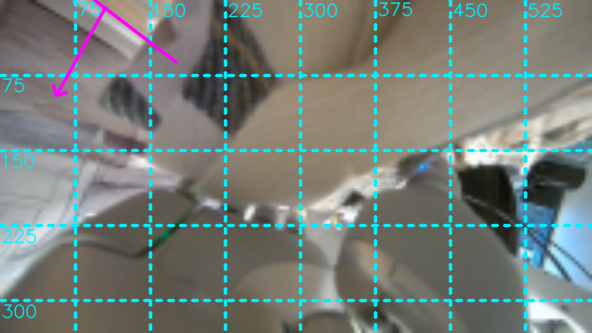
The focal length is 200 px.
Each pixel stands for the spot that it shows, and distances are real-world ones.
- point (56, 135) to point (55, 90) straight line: 8.2 cm
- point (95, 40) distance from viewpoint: 44.5 cm
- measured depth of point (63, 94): 41.7 cm
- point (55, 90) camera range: 40.7 cm
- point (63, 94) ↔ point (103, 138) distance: 9.7 cm
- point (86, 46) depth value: 43.4 cm
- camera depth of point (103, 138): 47.3 cm
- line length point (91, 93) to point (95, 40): 10.7 cm
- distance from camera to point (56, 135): 41.7 cm
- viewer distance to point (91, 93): 44.9 cm
